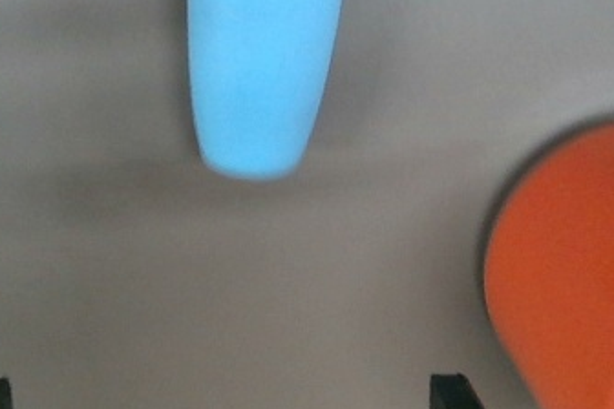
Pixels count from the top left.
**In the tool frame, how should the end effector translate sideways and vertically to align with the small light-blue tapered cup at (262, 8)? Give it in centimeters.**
Move the gripper 0.9 cm to the right and 9.6 cm up.

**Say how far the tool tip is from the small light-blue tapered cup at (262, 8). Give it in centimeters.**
That's about 19.7 cm.

